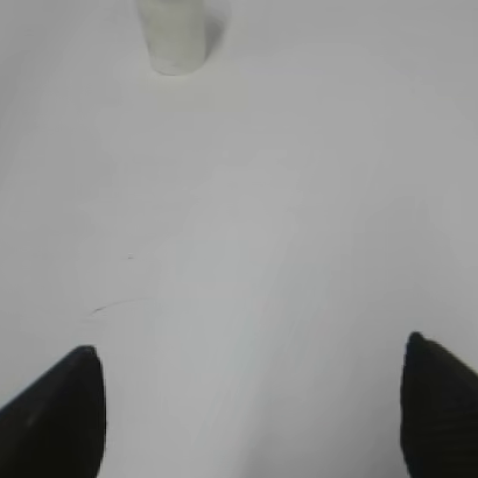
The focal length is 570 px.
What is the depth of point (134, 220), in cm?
43.5
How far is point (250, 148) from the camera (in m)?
0.476
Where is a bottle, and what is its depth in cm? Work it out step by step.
Pixel: (174, 23)
Edge pixels: (145, 38), (206, 35)
Apparent span = sqrt((206 - 145)^2 + (38 - 35)^2) = 61 px
True span ≈ 5.4 cm
Distance = focal length * true span / apparent span = 570 * 5.4 / 61 = 50.5 cm
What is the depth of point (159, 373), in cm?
36.3
